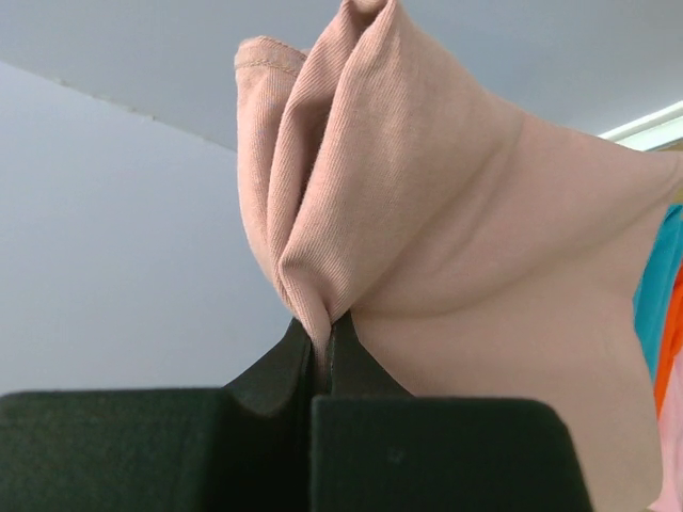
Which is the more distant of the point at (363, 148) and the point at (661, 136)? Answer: point at (661, 136)
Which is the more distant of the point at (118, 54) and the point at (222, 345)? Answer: point at (222, 345)
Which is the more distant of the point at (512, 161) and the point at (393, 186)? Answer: point at (512, 161)
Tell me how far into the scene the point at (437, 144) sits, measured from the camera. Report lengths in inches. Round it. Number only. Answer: 5
